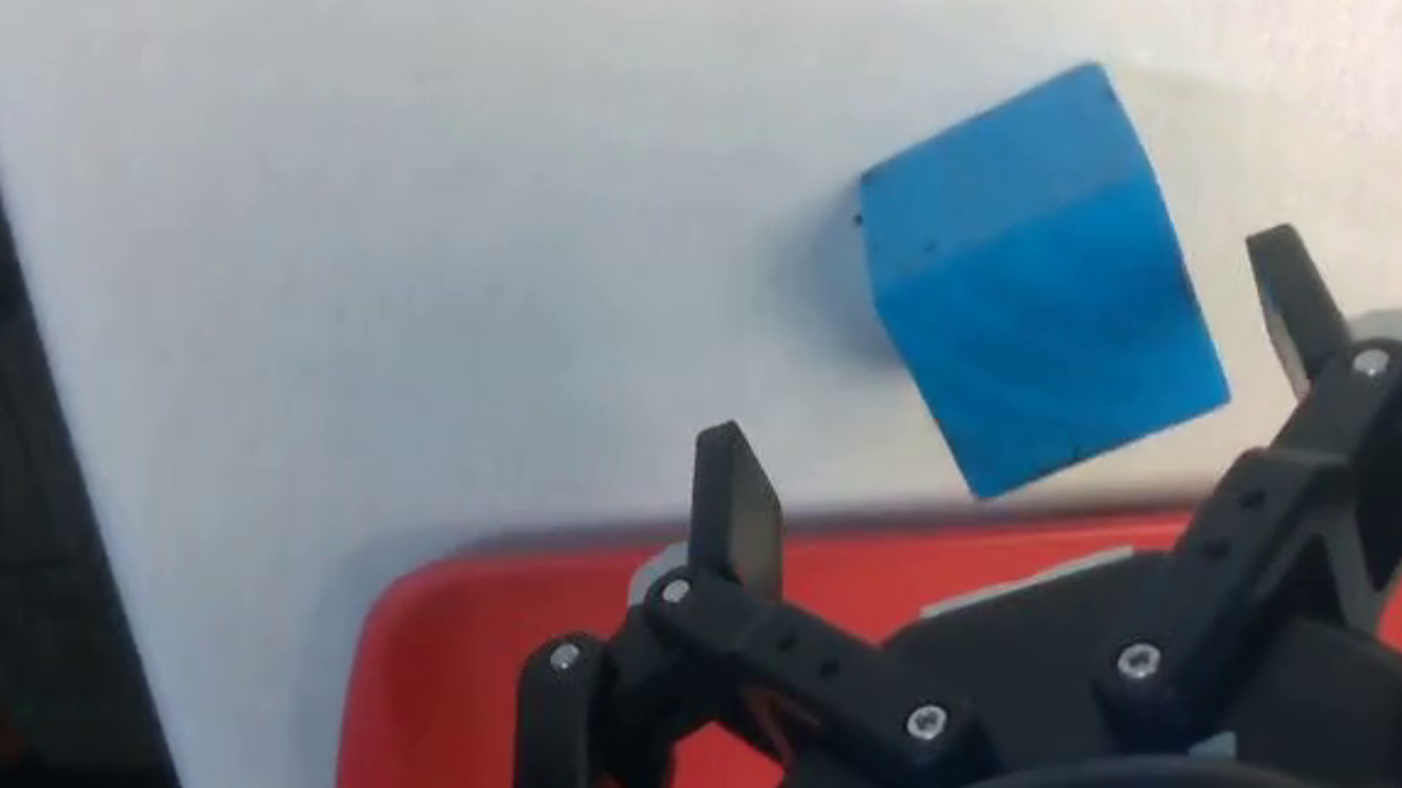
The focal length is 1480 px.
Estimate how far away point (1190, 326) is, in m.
0.254
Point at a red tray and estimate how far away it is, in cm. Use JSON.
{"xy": [448, 635], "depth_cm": 34.5}
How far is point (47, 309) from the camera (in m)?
0.308
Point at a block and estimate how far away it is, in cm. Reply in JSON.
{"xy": [1031, 285], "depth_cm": 25.0}
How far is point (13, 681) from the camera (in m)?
1.452
